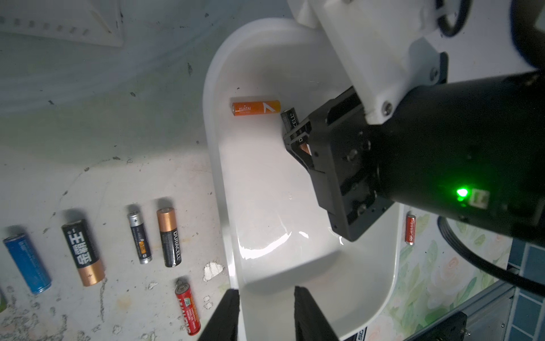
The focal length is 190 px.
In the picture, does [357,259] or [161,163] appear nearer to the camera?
[161,163]

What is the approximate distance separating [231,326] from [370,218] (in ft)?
0.260

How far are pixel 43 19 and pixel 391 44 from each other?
18.3 cm

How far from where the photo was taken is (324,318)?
0.236ft

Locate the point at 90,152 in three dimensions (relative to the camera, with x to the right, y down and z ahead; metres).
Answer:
(-0.134, -0.021, 0.145)

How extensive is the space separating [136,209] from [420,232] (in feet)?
1.260

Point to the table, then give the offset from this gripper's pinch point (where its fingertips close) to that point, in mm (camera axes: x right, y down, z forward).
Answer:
(88, 177), offset (-138, -54, 52)

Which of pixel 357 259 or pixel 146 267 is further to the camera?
pixel 357 259

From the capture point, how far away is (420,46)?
0.279 ft

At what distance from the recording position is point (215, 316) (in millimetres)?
73

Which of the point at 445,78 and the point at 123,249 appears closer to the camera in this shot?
the point at 445,78

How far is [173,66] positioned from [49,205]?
0.135m

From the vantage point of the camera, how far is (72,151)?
0.141m

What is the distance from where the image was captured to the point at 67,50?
130 mm

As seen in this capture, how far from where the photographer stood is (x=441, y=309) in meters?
0.375

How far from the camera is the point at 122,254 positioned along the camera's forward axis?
0.165 metres

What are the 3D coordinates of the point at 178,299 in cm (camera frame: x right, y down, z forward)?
(-8.4, 10.4, 18.0)

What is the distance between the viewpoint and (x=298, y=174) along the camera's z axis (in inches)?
7.93
